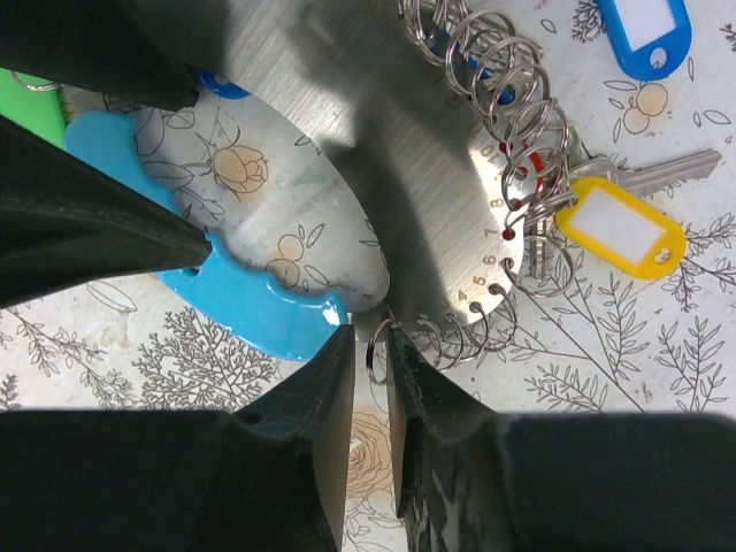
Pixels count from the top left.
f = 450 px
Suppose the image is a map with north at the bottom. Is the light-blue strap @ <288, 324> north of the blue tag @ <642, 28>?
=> yes
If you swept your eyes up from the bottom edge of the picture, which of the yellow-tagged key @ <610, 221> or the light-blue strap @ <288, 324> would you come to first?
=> the light-blue strap
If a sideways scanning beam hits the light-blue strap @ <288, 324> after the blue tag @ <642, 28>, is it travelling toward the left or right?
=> left
